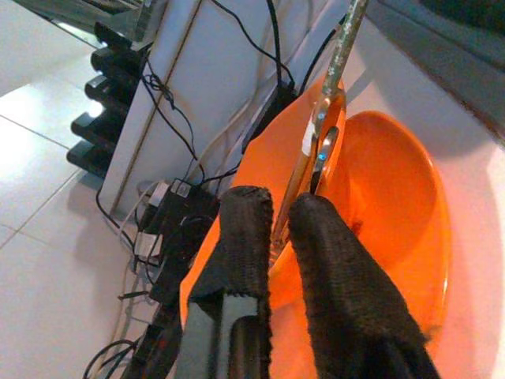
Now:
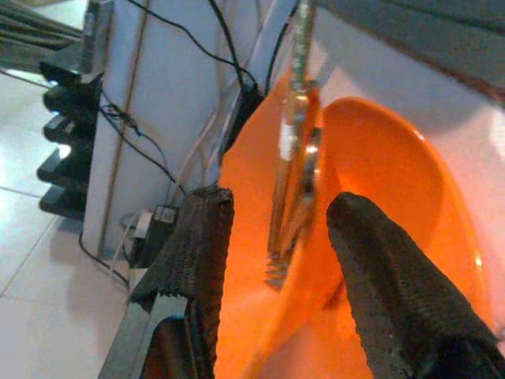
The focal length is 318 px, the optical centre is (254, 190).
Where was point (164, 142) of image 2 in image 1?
[194, 120]
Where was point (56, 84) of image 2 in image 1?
[106, 45]
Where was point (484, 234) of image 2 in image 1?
[461, 252]
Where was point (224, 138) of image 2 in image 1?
[252, 128]
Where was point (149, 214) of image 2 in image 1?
[166, 185]
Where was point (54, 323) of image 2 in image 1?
[60, 267]
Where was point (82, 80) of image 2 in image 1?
[131, 47]
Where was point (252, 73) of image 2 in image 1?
[292, 71]
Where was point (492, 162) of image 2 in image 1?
[484, 192]
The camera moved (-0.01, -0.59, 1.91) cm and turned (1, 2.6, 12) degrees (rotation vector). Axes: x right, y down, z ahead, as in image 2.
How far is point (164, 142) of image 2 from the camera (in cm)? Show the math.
Match in image 1: (194, 120)
Lens distortion: small
Without the rotation = (194, 120) rotated by (-1, -2.6, -12) degrees = (166, 141)
Disparity in x = 166 - 164 = 2 px, too small to triangulate
Depth ≈ 55.5 cm
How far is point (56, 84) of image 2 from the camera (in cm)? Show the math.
Match in image 1: (106, 45)
Lens distortion: small
Without the rotation = (106, 45) rotated by (-1, -2.6, -12) degrees = (62, 84)
Disparity in x = 62 - 56 = 6 px, too small to triangulate
Depth ≈ 53.1 cm
